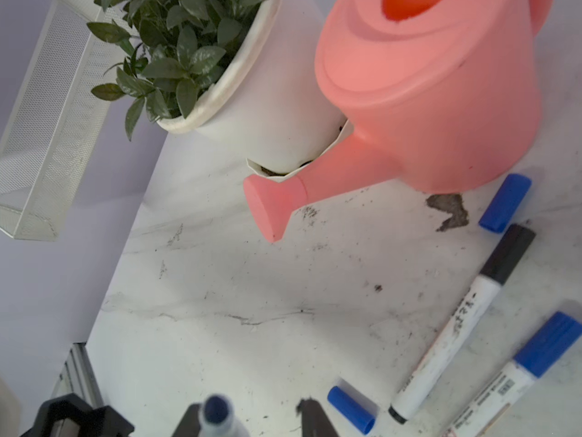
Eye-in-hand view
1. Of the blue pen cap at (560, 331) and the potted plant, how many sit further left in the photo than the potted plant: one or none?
none
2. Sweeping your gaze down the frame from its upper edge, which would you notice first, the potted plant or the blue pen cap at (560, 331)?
the potted plant
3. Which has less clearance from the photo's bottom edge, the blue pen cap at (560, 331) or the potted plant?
the blue pen cap
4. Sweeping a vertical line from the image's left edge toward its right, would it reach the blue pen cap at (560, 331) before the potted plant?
no
